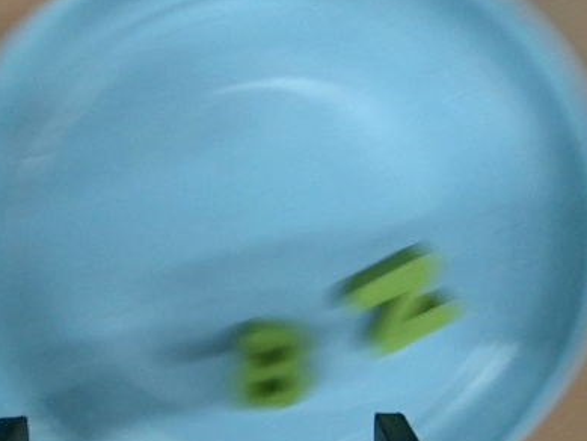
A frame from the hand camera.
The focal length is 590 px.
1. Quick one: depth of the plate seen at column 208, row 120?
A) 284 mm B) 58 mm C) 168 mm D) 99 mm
C
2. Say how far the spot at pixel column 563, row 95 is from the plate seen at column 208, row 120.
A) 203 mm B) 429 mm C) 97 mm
C
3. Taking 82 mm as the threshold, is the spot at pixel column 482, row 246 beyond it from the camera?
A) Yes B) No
A
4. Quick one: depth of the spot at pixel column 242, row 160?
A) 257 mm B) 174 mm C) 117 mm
B
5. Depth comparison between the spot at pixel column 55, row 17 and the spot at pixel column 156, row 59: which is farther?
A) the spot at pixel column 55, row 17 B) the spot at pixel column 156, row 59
B
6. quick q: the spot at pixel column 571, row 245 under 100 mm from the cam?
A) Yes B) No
B
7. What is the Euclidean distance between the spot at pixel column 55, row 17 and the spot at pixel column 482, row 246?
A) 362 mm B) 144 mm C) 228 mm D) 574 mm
B
